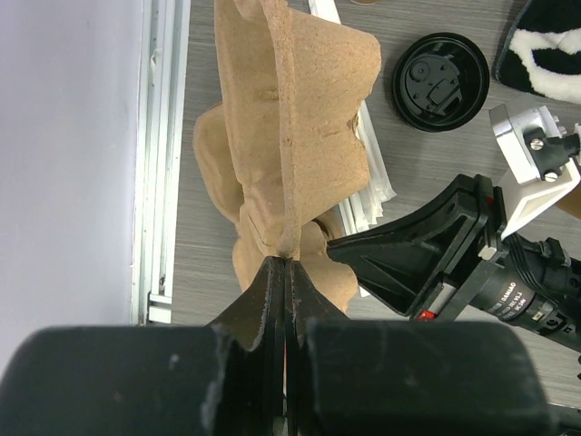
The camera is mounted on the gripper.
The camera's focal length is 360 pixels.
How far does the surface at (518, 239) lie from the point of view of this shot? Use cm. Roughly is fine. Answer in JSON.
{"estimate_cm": 23}
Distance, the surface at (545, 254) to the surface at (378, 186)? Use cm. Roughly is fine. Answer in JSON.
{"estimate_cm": 19}
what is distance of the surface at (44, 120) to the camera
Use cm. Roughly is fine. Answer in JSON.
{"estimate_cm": 30}
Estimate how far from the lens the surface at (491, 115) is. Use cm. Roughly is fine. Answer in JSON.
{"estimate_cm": 21}
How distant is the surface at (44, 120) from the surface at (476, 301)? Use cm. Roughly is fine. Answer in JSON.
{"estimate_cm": 37}
